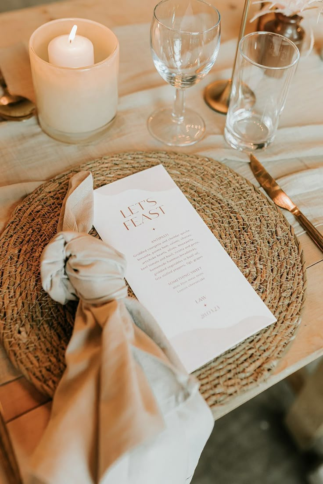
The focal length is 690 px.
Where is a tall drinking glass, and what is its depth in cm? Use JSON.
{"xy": [263, 91], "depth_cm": 81.7}
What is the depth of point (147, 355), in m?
0.593
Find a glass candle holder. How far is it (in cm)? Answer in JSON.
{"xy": [75, 86], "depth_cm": 73.9}
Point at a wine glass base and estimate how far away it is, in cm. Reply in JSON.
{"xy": [176, 129], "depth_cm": 82.8}
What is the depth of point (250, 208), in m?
0.742
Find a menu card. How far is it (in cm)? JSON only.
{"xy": [178, 266], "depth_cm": 69.4}
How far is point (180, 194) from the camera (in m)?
0.748
